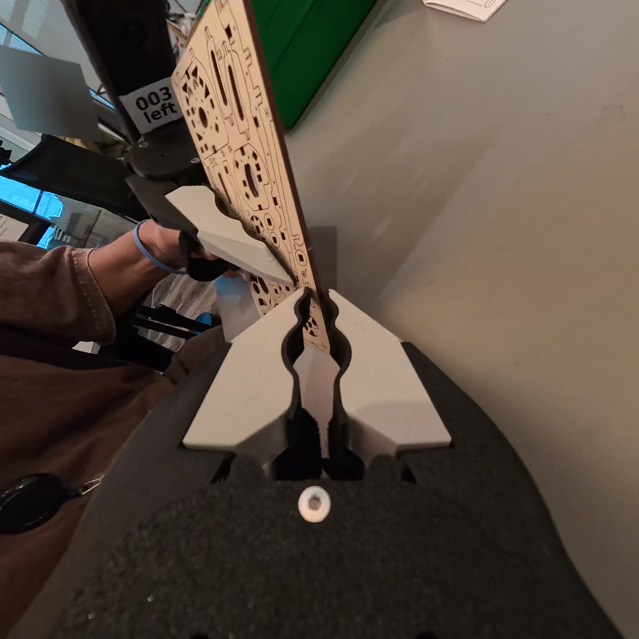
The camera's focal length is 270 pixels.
For the sheet at column 263, row 179 and point column 118, row 102, which is farther from the camera? Tell me briefly. That would be point column 118, row 102.
For the green bin at column 311, row 52 and the white paper at column 463, row 7, which is farther from the camera? Tell me briefly. That would be the green bin.
For point column 445, row 238 and point column 579, row 564, which is farther from the camera? Tell me briefly. That would be point column 445, row 238.
For point column 297, row 175 and point column 618, row 142, which is farther from the camera? Tell me briefly. That would be point column 297, row 175.
For point column 429, row 248 and point column 506, row 206, which is farther from the camera? Tell me briefly. That would be point column 429, row 248.
Between the white paper at column 463, row 7 and the green bin at column 311, row 52, what's the distance? No need to be exact. Tell me briefly. Close to 17 cm.
